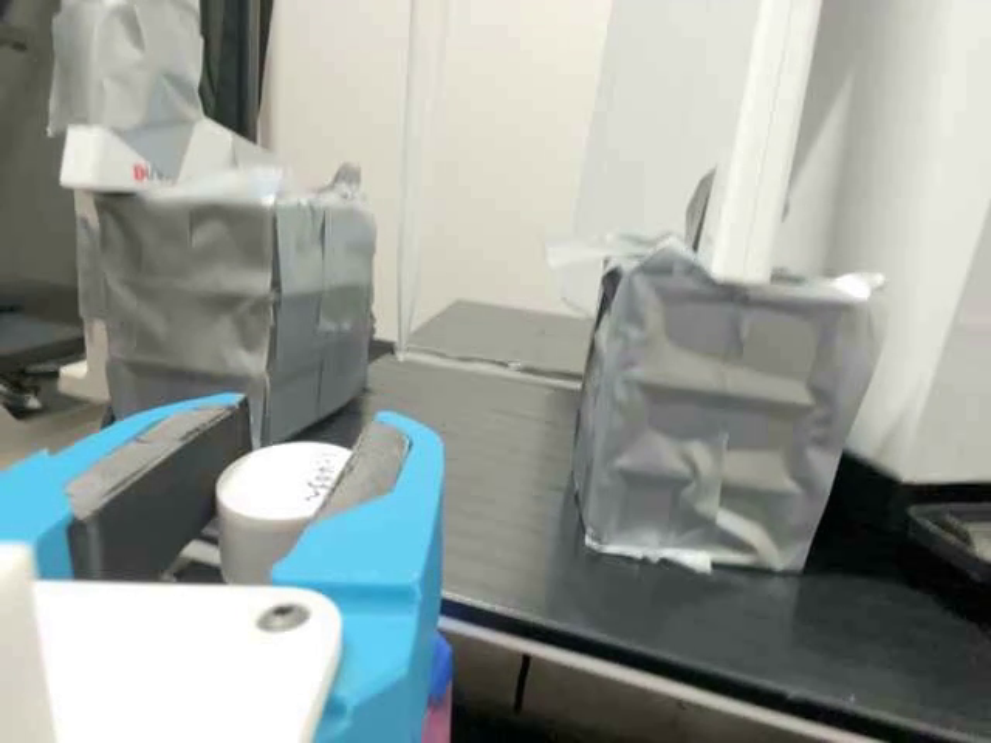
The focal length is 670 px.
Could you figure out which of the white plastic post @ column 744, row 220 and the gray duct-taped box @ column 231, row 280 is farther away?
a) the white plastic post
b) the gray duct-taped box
b)
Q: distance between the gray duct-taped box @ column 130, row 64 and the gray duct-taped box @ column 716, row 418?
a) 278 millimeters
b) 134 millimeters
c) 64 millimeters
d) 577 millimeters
a)
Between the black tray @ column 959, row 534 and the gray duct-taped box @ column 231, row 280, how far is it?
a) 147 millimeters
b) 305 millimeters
b)
